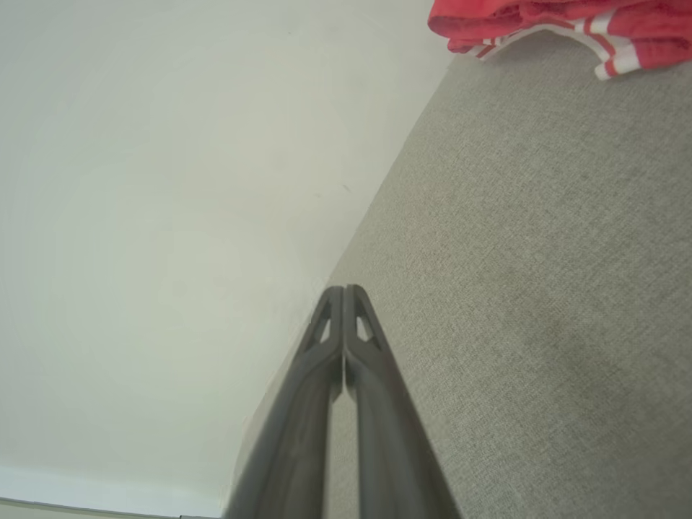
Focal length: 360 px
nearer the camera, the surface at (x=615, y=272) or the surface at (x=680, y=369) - The surface at (x=680, y=369)
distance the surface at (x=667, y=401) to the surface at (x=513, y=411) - 68 millimeters
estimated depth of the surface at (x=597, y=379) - 142 millimeters
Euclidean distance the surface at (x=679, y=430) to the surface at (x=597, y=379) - 34 millimeters
